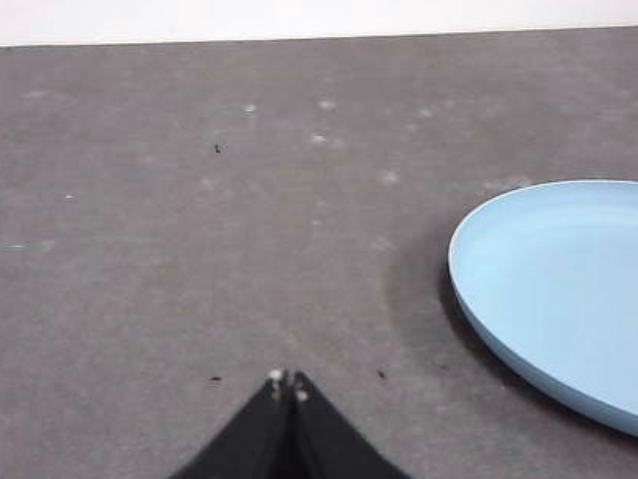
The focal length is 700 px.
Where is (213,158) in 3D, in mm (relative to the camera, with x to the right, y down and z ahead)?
(-75, -58, 497)

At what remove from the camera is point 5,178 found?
0.465 m

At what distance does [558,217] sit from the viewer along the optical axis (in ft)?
1.338

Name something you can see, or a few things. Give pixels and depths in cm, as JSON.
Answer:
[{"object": "plate", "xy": [624, 302], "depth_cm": 35.0}]

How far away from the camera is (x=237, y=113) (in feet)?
1.877

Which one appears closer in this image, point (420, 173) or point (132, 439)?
point (132, 439)

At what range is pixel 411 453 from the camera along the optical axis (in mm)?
270

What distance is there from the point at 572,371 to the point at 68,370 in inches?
8.62

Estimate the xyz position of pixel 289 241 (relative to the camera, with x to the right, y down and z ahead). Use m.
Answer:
(-0.017, 0.001, 0.402)

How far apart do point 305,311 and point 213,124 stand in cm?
25.4

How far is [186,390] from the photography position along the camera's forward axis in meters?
0.295

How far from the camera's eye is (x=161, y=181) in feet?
1.522

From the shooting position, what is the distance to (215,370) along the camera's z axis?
0.306 meters

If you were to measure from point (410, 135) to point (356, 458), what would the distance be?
0.460 m

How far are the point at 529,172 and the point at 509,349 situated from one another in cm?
22.5

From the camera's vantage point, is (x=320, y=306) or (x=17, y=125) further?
(x=17, y=125)

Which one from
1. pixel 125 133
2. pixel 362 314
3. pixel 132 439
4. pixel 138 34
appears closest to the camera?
pixel 132 439

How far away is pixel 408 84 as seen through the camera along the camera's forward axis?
63.4cm
